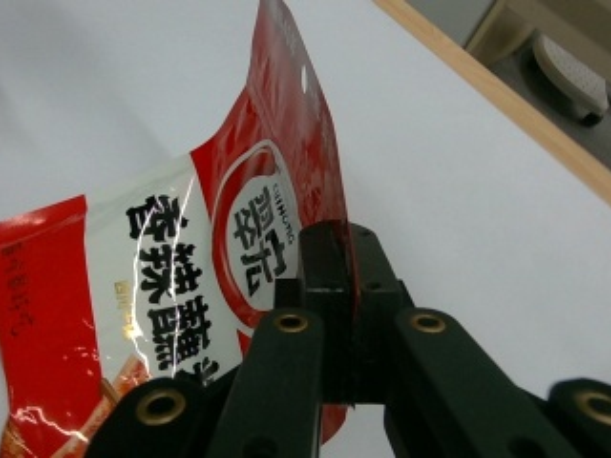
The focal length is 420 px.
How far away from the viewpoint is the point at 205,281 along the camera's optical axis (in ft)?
0.71

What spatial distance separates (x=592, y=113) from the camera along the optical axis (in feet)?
5.24

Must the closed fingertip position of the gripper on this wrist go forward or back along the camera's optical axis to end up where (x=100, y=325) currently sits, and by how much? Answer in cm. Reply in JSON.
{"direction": "forward", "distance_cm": 7.9}

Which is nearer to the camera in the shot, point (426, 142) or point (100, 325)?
point (100, 325)

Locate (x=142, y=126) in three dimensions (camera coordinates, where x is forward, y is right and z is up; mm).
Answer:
(271, -108, 67)

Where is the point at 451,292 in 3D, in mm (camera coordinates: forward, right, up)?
(268, 94, -41)

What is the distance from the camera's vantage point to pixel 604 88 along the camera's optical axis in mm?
1605

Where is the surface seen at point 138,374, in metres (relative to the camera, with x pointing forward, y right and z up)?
(0.184, -0.075, -0.066)

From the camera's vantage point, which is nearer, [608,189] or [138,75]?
[138,75]

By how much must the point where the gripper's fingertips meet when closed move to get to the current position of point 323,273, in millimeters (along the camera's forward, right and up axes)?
(-27, -3, -3)

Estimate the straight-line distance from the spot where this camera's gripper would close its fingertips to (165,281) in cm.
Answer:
12.7

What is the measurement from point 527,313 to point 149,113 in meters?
0.29

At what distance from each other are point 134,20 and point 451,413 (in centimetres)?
36.8

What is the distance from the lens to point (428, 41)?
1.549ft

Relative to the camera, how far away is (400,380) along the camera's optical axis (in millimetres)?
70

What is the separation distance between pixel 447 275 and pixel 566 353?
0.291 ft

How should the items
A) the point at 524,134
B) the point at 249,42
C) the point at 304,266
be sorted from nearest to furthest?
the point at 304,266
the point at 249,42
the point at 524,134

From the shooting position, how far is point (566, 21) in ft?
3.90

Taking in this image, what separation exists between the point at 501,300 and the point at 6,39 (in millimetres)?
380

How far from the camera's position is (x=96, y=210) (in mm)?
227

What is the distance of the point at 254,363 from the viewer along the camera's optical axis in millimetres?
61

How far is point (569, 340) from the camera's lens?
27.5 cm

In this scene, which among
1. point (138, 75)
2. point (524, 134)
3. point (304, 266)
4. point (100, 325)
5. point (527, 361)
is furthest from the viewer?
point (524, 134)

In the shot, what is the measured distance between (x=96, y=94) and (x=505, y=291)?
0.31 metres

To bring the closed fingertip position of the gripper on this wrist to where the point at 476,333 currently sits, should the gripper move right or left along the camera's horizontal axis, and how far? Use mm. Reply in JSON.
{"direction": "right", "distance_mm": 99}

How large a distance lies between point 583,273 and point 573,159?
0.17 metres
